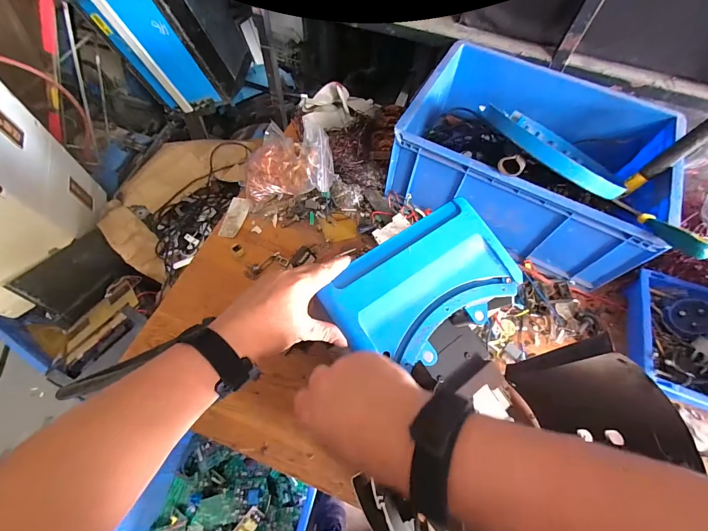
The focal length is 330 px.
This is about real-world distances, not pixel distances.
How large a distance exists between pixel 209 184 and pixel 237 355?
38.67 inches

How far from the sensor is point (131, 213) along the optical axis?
990 mm

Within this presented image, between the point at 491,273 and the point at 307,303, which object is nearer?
the point at 307,303

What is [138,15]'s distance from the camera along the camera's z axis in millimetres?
843

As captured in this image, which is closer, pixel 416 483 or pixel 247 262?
pixel 416 483

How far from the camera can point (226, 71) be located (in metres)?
1.05

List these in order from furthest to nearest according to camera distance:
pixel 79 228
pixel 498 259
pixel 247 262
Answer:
pixel 79 228 > pixel 247 262 > pixel 498 259

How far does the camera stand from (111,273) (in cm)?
108.1

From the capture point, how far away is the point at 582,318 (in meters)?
0.61

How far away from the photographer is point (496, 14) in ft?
2.31

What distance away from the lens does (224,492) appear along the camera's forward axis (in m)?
0.90

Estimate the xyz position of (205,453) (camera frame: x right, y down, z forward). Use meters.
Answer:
(-0.432, 0.546, 0.963)

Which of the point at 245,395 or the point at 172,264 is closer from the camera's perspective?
the point at 245,395

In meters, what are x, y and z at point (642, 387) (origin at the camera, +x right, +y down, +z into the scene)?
(0.306, 0.129, 0.349)

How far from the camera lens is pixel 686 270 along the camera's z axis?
0.59 m

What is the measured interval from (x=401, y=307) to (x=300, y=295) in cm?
11.3

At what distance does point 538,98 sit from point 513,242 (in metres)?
0.35

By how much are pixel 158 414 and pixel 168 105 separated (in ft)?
3.83

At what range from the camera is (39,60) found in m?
1.07

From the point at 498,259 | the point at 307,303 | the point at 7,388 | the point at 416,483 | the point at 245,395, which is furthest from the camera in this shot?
the point at 7,388

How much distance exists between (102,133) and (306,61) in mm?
845

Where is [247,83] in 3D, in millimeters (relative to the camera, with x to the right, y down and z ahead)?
(-375, -641, 1172)

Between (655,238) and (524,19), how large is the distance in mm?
516
